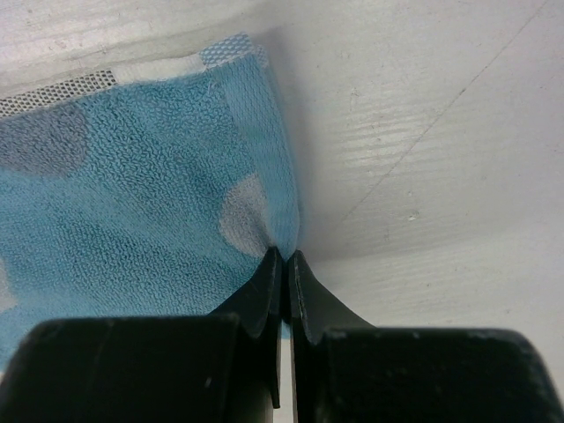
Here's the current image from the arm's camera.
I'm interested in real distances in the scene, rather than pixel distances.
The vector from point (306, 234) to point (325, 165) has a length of 3.2 cm.
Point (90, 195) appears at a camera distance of 13.2 cm.
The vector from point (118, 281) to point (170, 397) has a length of 13.8 cm.
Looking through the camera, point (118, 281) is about 15.1 cm away.
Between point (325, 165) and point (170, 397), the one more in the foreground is point (170, 397).
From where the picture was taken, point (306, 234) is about 14.7 cm away.
